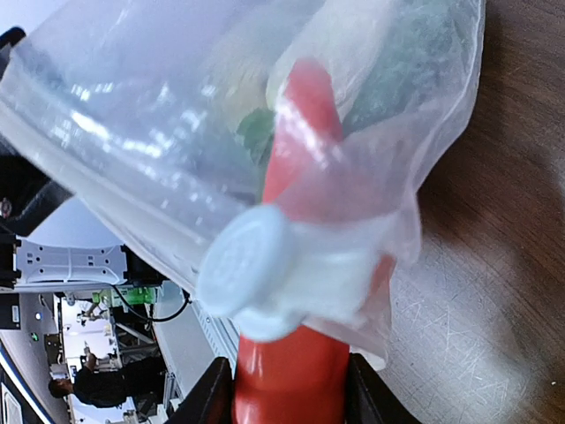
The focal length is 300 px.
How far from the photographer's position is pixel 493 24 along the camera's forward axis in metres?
0.15

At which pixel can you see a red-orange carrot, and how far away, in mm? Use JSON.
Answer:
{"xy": [297, 371], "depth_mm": 71}

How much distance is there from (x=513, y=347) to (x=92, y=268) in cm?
53.1

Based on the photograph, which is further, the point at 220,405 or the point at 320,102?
the point at 320,102

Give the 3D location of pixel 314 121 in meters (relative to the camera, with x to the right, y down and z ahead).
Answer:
(0.009, -0.027, 0.089)

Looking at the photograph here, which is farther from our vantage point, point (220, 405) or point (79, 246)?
point (79, 246)

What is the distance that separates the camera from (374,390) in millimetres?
66

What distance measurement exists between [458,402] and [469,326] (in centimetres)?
6.5

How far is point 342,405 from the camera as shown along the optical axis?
0.08 meters

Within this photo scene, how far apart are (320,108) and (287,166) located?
0.073 feet

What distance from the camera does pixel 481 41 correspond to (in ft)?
0.50

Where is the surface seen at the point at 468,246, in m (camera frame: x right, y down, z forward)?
(0.123, 0.024, 0.177)

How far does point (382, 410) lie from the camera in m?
0.06

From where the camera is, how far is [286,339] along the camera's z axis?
73 millimetres

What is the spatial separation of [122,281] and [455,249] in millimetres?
483

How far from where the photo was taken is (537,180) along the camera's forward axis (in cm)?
13.8

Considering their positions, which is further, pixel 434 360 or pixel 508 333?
pixel 434 360

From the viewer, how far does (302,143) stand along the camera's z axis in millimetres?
88
